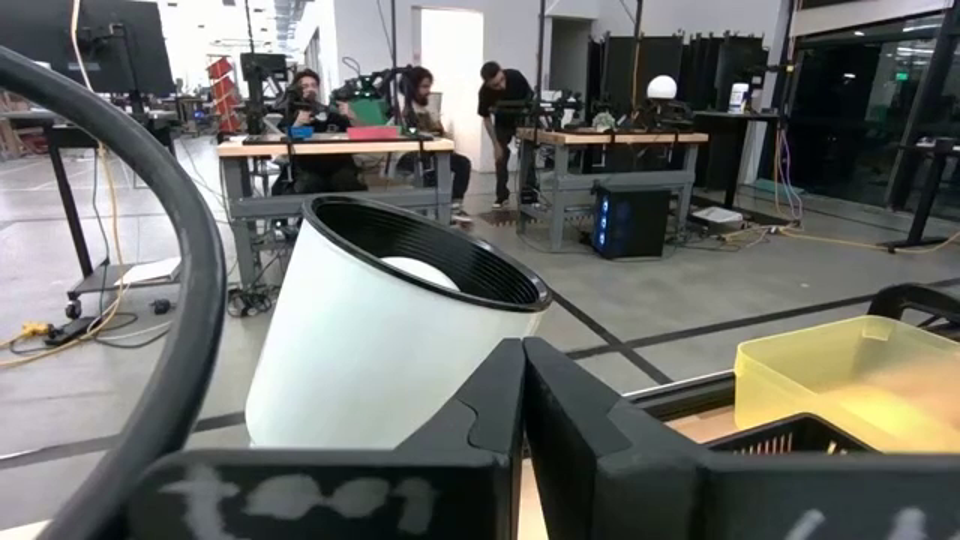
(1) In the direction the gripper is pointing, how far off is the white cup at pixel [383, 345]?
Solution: about 3.8 cm
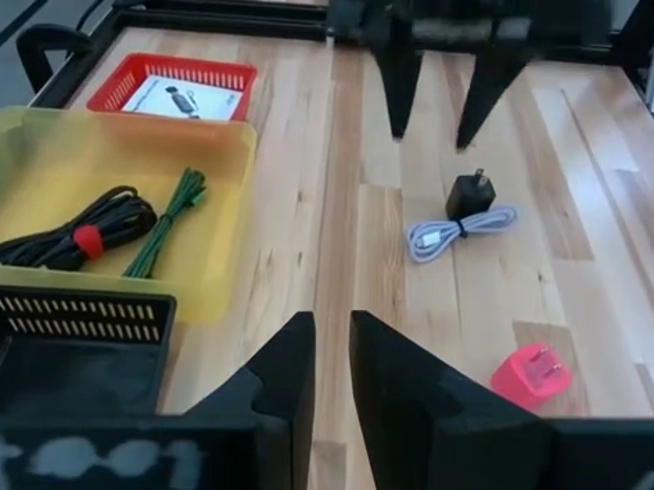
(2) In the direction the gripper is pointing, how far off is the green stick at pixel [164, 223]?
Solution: about 28.9 cm
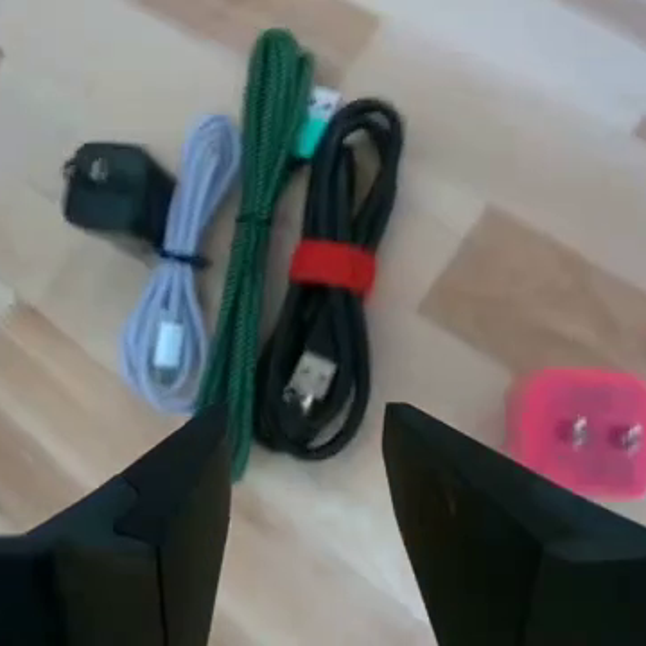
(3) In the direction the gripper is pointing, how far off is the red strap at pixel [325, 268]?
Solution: about 9.2 cm
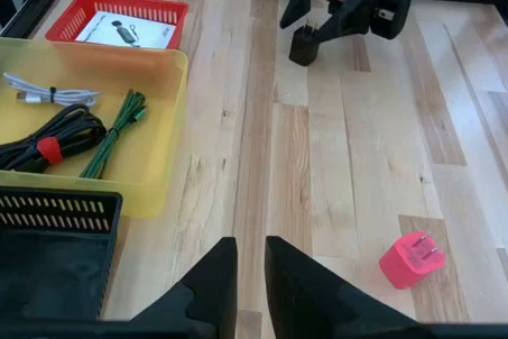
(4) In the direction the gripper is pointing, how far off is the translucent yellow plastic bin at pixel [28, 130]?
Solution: about 31.4 cm
